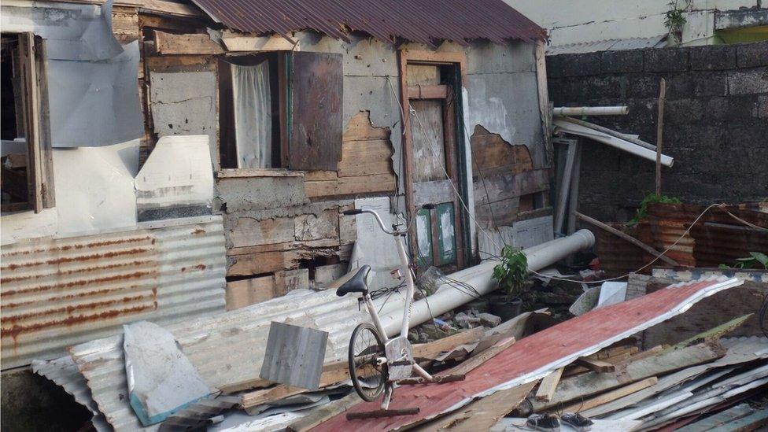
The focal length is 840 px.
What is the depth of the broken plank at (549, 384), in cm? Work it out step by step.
Edge pixels: (559, 368), (544, 401)
True size ≈ 26.3 cm
Size in the image = √((559 - 544)² + (401 - 368)²) = 36 px
Depth = focal length × true size / size in the image = 840 × 26.3 / 36 = 613.7 cm
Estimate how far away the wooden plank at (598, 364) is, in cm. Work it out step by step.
Edge pixels: (576, 360), (615, 368)
True size ≈ 30.2 cm
Size in the image = √((615 - 576)² + (368 - 360)²) = 40 px
Depth = focal length × true size / size in the image = 840 × 30.2 / 40 = 634.2 cm
